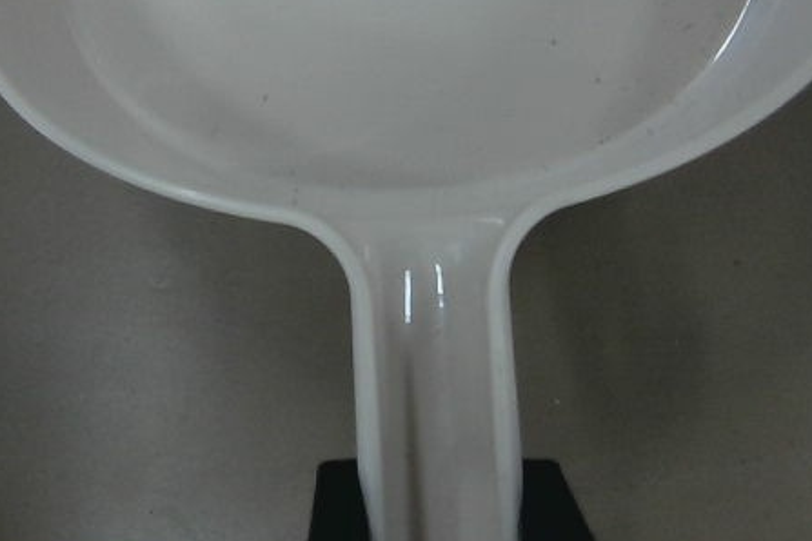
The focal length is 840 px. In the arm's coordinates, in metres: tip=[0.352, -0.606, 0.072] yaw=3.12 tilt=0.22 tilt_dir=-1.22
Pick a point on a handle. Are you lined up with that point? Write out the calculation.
Handle: at (429, 285)
Going straight down, the gripper lands at: (436, 512)
Offset right in the image ≈ 0.000 m
Offset up in the image ≈ 0.043 m
Image right, in the arm's axes = (cos(yaw), sin(yaw)) = (cos(3.12), sin(3.12)) = (-1.000, 0.022)
Image up, in the arm's axes = (-sin(yaw), cos(yaw)) = (-0.022, -1.000)
Move = offset right × image right + offset up × image up = 0.000 × (-1.000, 0.022) + 0.043 × (-0.022, -1.000) = (-0.001, -0.043) m
Goal = tip + move = (0.352, -0.606) + (-0.001, -0.043) = (0.351, -0.649) m
Length of the move = √((-0.001)² + (-0.043)²) = 0.043 m
Lined up (within 0.02 m)? 0.043 ≥ 0.02, so no
